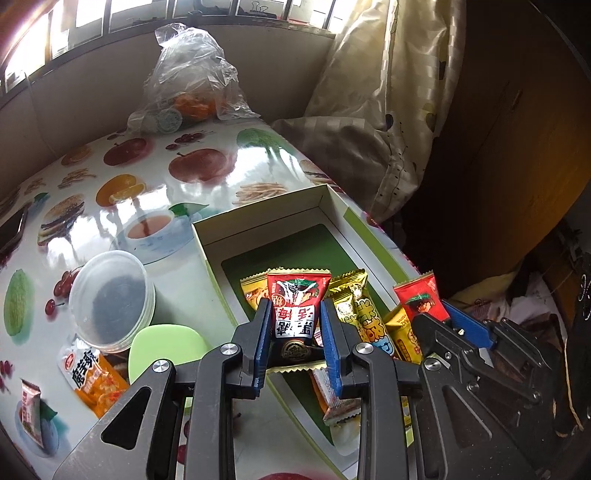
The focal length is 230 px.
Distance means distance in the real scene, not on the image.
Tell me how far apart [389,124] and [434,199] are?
1.442 feet

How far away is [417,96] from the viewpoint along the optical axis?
15.81 inches

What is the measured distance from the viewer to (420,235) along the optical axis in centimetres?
80.7

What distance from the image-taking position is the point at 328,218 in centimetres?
25.6

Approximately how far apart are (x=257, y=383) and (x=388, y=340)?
130mm

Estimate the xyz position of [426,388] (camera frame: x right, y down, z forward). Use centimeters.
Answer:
(4.3, 4.6, 5.4)

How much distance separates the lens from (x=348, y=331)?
0.302 feet

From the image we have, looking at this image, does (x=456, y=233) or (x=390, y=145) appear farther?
(x=456, y=233)

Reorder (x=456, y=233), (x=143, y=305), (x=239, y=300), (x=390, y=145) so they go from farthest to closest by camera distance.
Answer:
(x=456, y=233)
(x=390, y=145)
(x=239, y=300)
(x=143, y=305)

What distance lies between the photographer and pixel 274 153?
0.320 metres

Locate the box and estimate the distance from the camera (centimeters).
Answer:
(332, 199), 23.9 centimeters

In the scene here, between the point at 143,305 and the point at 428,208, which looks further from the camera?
the point at 428,208

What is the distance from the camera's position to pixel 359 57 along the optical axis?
0.437 metres

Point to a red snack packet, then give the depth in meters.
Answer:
(297,299), 0.121 meters

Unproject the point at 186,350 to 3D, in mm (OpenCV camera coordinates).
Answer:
(-55, 53, 99)

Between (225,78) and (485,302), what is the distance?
0.991 m

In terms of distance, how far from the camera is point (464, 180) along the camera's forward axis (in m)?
0.607

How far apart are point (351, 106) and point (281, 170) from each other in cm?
41.9

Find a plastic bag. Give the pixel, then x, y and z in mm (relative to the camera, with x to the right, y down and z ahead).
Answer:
[192,74], at (-157, -270, 250)

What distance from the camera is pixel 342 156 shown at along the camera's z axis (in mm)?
519
